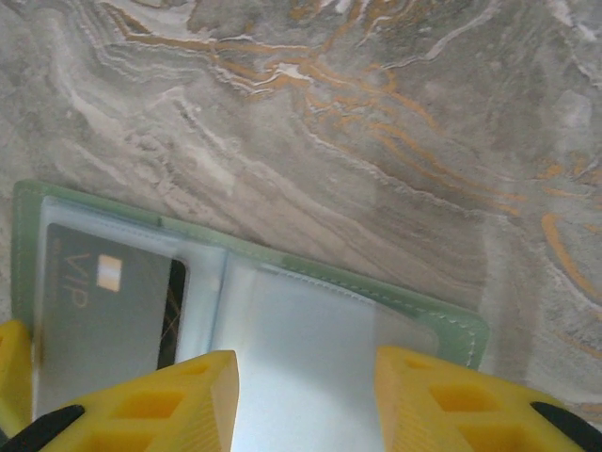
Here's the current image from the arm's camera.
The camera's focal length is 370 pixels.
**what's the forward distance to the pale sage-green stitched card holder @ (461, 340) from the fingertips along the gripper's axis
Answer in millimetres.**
Estimated 7 millimetres.

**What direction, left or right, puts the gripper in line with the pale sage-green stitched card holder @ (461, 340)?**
From what I can see, right.

